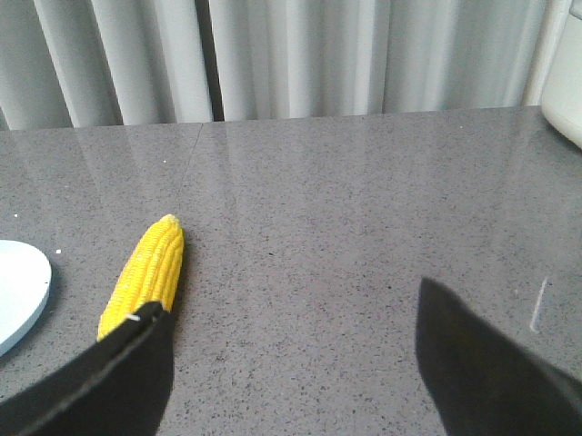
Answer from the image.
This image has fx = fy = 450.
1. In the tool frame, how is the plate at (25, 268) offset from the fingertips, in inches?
Left 10 inches, down 6 inches, forward 12 inches.
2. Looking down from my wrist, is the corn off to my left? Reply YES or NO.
YES.
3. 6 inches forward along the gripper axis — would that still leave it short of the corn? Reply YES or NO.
YES.
